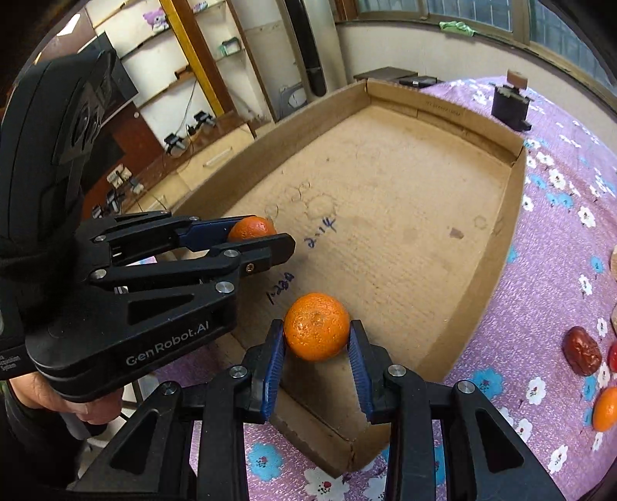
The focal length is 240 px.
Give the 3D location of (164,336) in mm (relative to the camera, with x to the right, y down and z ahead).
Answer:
(-48, 23, 62)

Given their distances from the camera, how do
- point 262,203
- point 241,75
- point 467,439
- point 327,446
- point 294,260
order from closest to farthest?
point 467,439 → point 327,446 → point 294,260 → point 262,203 → point 241,75

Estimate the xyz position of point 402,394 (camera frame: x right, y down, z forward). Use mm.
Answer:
(28, 42, 65)

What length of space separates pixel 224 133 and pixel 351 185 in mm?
1559

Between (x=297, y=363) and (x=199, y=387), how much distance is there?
0.067 meters

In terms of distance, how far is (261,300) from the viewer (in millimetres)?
150

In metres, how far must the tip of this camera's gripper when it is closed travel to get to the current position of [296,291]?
0.031

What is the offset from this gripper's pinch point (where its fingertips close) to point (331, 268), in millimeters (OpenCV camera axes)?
(10, -35, 22)

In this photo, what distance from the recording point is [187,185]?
55.23 inches

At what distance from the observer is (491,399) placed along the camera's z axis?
93mm

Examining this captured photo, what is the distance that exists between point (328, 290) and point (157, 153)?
198.9 cm

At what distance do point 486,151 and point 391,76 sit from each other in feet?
4.337

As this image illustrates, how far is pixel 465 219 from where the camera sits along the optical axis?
15.2 cm

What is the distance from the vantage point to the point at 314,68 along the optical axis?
1.278 meters

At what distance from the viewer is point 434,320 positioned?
12.6cm

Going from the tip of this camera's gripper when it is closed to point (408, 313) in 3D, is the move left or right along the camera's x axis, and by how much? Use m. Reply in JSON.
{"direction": "right", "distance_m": 0.054}

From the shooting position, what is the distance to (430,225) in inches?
6.08

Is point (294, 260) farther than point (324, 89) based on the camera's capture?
No

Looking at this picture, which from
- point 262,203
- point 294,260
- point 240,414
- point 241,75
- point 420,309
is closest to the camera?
point 240,414

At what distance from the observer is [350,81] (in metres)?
1.564

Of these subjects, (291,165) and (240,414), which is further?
(291,165)

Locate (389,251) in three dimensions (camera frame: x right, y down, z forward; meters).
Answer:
(0.049, -0.009, 0.150)

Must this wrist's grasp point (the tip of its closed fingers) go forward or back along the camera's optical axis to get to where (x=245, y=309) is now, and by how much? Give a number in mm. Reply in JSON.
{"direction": "forward", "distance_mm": 20}

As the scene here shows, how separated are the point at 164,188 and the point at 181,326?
5.453 feet

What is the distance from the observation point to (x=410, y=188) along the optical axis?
0.566ft

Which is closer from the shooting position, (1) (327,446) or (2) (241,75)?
(1) (327,446)

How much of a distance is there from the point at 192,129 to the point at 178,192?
1.674ft
